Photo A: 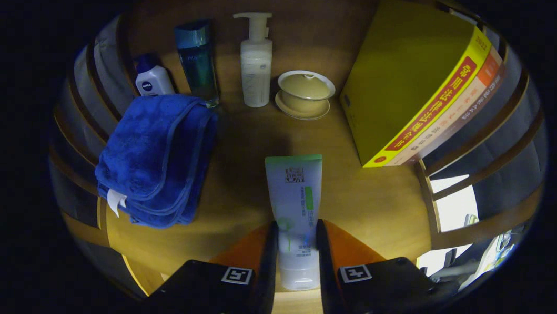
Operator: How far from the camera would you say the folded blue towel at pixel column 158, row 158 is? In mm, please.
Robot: 142
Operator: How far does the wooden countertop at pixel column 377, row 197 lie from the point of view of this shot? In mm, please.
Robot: 204
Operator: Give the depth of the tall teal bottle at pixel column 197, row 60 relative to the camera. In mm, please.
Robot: 188
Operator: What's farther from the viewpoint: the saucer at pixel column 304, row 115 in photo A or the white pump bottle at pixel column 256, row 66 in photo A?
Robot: saucer
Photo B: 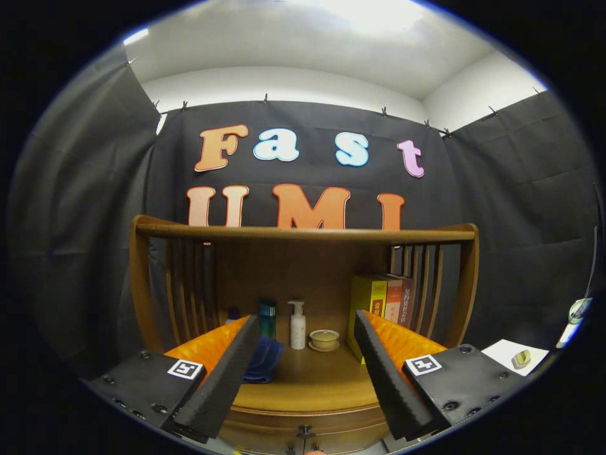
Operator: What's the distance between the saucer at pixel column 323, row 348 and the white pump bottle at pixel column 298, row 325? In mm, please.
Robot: 114
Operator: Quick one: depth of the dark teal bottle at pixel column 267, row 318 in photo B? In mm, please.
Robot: 542
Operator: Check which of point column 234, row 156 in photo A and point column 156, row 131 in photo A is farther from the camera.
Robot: point column 234, row 156 in photo A
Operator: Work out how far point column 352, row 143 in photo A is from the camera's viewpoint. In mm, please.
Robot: 250
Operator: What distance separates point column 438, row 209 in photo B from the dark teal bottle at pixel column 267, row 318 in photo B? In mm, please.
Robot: 1151
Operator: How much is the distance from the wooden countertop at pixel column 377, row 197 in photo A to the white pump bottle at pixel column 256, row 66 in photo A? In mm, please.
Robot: 270
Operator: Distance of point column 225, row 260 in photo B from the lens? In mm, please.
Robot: 599
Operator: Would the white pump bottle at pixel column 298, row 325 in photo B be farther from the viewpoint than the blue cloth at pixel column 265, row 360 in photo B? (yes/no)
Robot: Yes
